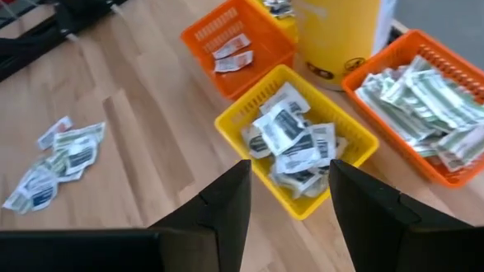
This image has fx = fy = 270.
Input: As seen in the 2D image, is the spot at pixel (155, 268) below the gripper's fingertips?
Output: Yes.
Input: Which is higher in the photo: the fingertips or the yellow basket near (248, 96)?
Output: In the photo, the yellow basket near (248, 96) appears higher than the fingertips.
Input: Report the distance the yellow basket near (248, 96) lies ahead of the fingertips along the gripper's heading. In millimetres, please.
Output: Looks like 223mm.
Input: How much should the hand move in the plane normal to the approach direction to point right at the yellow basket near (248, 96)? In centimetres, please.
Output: Move the gripper 3.5cm to the left and 2.7cm down.
